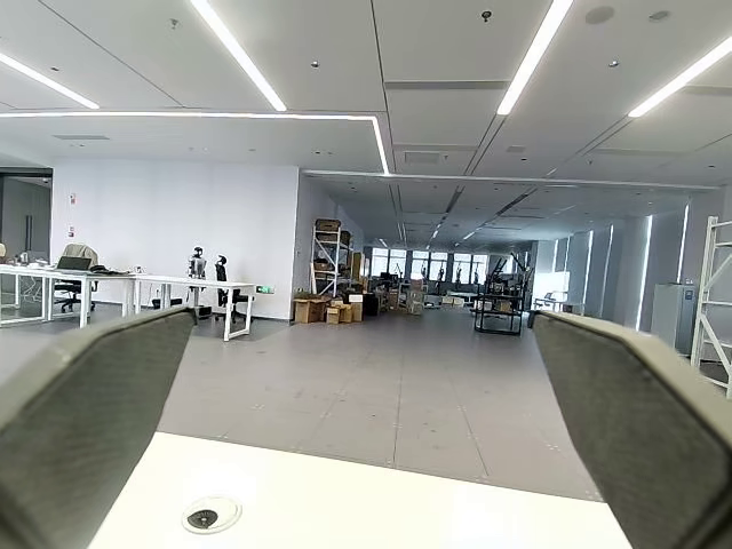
closest to lens, the point at (609, 372) or the point at (667, 25)	The point at (609, 372).
real distance the point at (211, 445) to the point at (114, 462)	20.1 in.
distance camera to the point at (154, 350)	3.0 in.
farther of the point at (211, 445) and the point at (114, 462)	The point at (211, 445).
the point at (299, 520) distance from the point at (77, 508)	14.5 in.
farther target (the point at (77, 508), the point at (299, 520))	The point at (299, 520).
